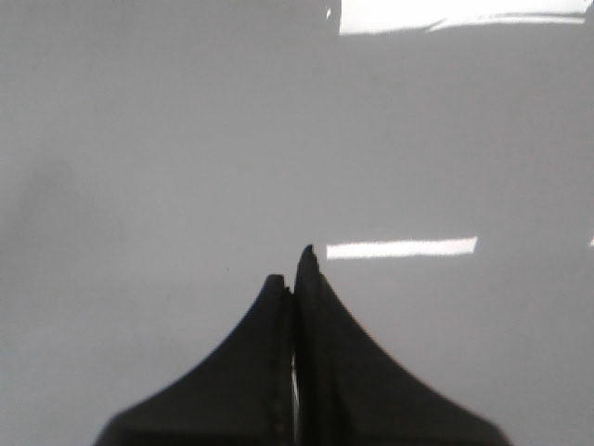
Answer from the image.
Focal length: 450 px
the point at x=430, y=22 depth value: 43.3cm
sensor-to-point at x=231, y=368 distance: 7.5cm
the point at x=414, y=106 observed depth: 42.4cm
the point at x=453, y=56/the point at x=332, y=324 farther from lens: The point at x=453, y=56
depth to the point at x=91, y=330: 39.7cm
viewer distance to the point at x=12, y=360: 39.4cm
